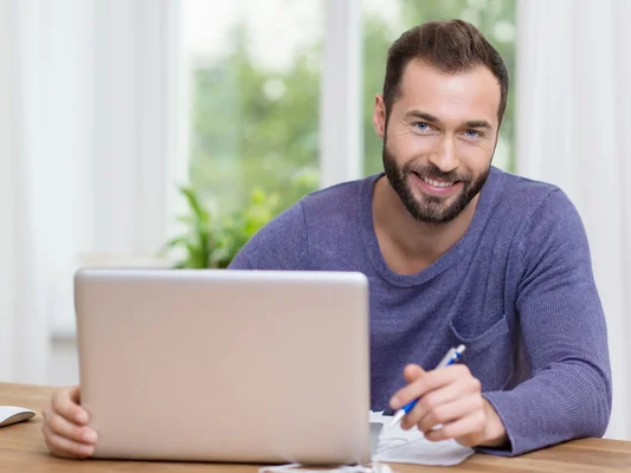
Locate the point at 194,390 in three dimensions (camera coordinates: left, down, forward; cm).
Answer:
(15, 19, 231)

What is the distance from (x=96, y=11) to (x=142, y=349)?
509 centimetres

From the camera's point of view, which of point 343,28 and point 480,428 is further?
point 343,28

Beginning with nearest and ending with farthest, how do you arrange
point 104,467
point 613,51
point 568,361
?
point 104,467
point 568,361
point 613,51

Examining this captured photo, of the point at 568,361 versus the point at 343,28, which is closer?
the point at 568,361

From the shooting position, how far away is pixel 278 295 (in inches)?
88.4

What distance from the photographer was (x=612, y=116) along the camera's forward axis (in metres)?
5.39

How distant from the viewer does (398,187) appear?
11.6 feet

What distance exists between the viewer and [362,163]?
22.5 ft

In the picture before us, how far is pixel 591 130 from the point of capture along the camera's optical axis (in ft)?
17.7

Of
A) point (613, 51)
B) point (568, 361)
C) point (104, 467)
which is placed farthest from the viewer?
point (613, 51)

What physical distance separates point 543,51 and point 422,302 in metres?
2.18

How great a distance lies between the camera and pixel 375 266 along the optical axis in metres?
3.55

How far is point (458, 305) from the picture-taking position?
346 cm

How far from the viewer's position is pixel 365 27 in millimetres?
6786

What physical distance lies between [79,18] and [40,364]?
4.58 ft

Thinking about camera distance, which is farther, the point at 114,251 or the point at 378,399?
the point at 114,251

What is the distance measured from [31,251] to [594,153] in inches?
95.1

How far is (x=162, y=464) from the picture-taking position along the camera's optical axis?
242 centimetres

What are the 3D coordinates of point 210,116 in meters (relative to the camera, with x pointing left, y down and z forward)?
(0.42, -0.48, 7.34)

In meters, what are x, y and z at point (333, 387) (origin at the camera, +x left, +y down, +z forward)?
(-0.02, 0.18, 2.25)

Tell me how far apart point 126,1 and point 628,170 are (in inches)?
104

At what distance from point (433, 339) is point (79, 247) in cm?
407
